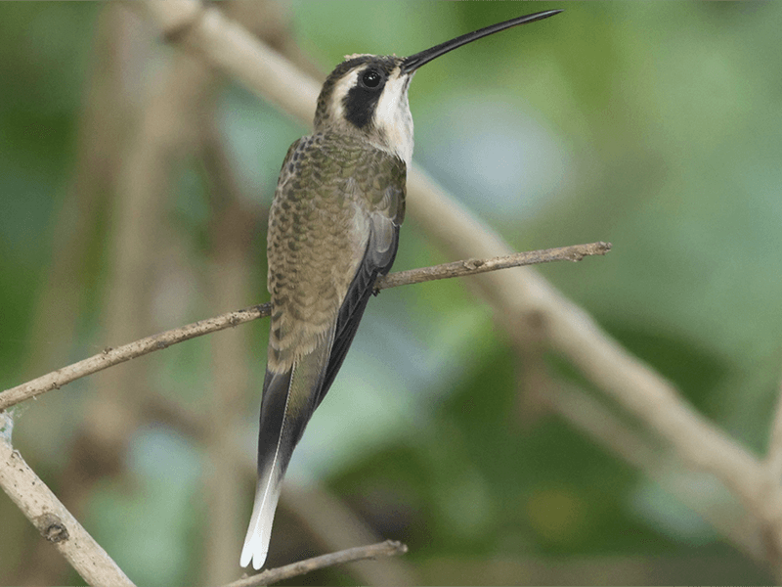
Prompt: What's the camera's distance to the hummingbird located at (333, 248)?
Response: About 277 mm from the camera.

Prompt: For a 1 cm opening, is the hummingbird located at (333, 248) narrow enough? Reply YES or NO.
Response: NO.

